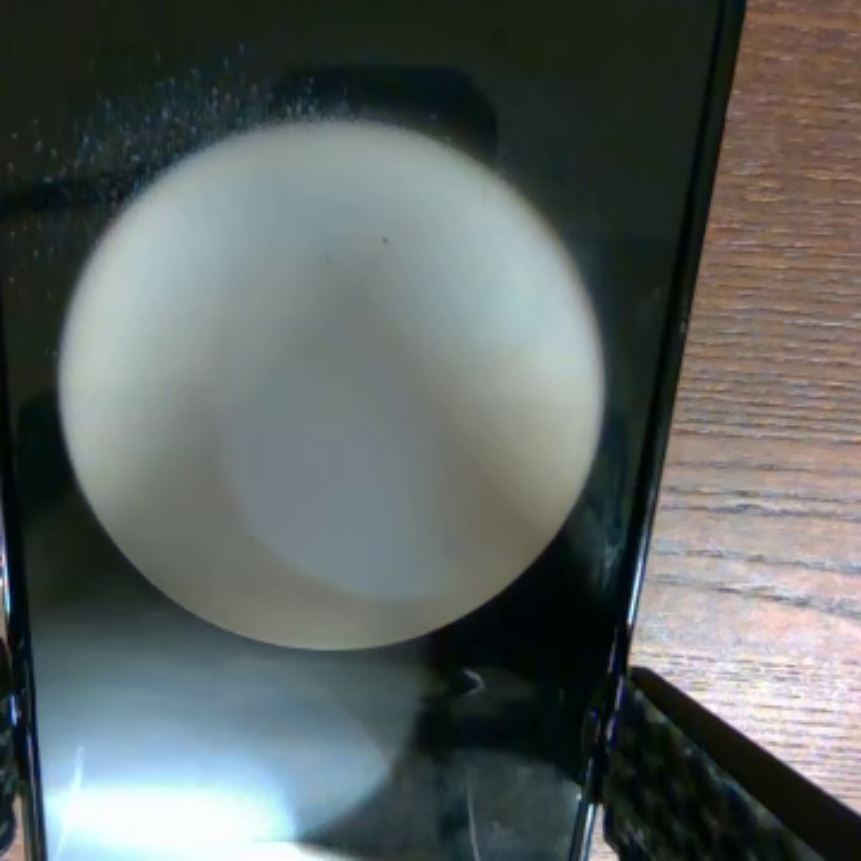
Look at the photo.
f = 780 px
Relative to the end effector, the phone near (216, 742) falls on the left.
